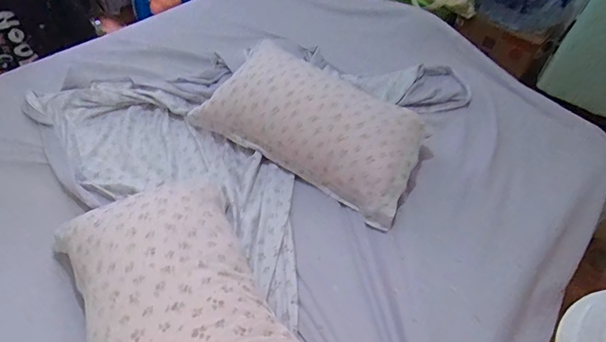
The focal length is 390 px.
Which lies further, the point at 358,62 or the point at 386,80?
the point at 358,62

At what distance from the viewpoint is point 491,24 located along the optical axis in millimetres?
1989

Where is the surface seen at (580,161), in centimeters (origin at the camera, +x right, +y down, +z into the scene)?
(95.5, -3.2, 132.5)

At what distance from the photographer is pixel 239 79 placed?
3.794ft

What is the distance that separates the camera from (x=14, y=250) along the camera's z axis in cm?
98.7

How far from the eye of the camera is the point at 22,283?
3.044 feet

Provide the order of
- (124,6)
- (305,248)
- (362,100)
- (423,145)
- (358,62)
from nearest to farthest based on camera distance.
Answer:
(305,248) < (362,100) < (423,145) < (358,62) < (124,6)

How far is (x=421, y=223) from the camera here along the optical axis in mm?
1016

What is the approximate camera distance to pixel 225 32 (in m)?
1.672

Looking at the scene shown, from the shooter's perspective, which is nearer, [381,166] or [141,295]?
[141,295]

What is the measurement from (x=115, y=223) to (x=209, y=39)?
1067mm

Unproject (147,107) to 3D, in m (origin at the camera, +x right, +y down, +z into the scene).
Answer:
(-0.538, -0.220, 1.335)

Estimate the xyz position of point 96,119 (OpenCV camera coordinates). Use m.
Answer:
(-0.694, -0.174, 1.294)

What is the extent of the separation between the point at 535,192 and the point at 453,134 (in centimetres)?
37.4

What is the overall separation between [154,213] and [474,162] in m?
1.062

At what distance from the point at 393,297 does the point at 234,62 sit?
0.950 m

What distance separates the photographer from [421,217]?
3.366 feet

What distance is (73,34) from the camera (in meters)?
2.085

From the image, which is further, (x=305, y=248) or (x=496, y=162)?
(x=496, y=162)

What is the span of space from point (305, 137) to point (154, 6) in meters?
1.922

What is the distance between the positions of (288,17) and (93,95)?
85.9 centimetres

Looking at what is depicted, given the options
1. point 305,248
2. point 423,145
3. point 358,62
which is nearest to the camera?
point 305,248

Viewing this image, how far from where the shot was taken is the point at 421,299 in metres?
0.846
